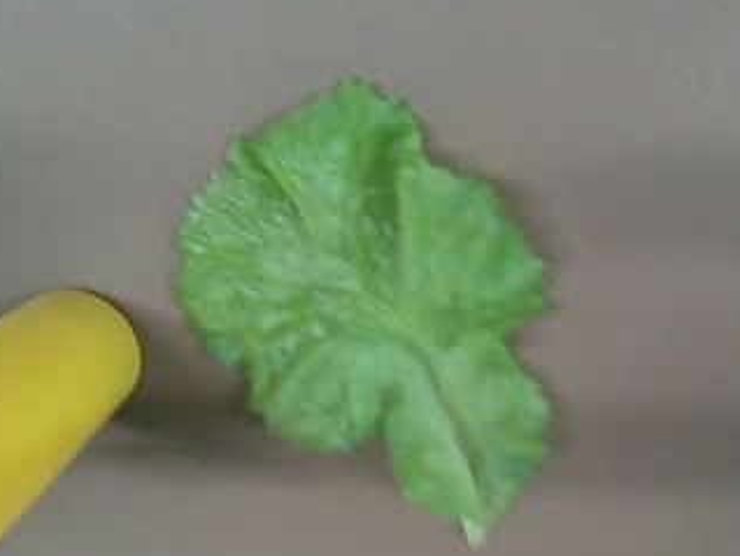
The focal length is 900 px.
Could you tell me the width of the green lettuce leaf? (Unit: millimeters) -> 109 mm
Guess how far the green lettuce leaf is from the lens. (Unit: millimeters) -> 304 mm
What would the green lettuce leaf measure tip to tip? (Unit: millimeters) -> 154 mm
